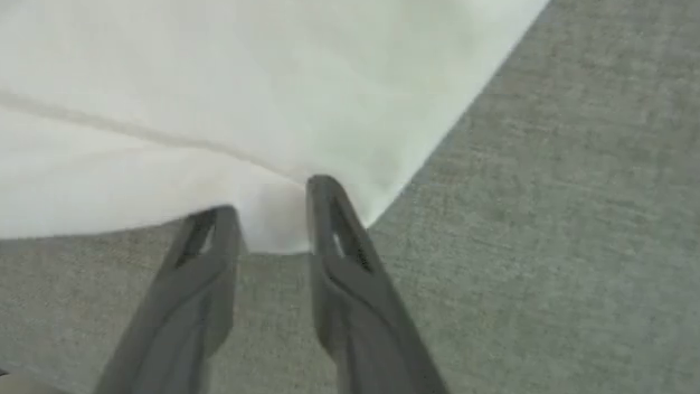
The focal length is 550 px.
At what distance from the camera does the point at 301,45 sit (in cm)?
9.6

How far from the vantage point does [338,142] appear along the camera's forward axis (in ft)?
0.33

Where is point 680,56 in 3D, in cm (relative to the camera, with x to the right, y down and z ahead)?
(5.2, -2.3, 9.5)

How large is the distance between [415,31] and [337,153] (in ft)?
0.08

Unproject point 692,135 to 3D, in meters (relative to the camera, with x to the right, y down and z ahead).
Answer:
(0.055, -0.010, 0.098)

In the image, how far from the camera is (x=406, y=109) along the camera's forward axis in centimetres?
9.9

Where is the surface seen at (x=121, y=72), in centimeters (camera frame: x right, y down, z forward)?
(-4.5, -2.4, 10.2)

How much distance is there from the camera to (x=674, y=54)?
0.10m

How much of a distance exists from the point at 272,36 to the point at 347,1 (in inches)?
0.57

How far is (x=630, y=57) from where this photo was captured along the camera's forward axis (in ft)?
0.31

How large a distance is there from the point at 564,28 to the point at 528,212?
0.03 m

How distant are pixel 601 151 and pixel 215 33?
69 mm

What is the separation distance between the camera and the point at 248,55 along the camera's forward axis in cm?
9.7

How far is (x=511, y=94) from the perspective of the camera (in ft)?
0.32

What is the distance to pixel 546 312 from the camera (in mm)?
108

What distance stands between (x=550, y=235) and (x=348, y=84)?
0.144 ft

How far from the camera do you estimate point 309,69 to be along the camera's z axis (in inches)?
3.84

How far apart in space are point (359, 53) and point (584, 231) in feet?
0.16
